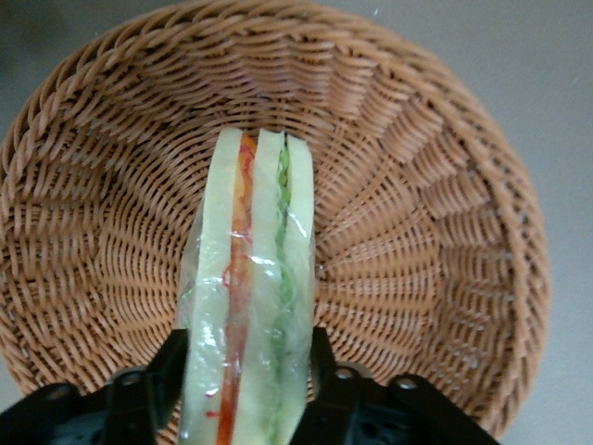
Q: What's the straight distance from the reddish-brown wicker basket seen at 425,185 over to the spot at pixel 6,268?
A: Around 9.2 inches, point to point.
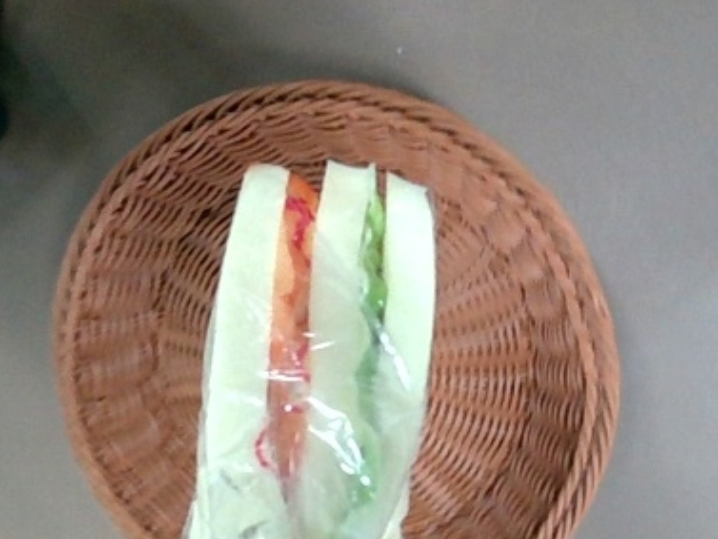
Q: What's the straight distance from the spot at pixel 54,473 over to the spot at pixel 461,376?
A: Around 10.9 inches, point to point.
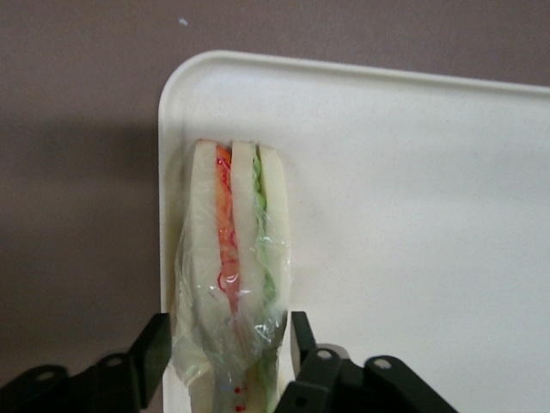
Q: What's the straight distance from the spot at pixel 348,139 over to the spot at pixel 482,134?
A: Around 3.4 inches, point to point.
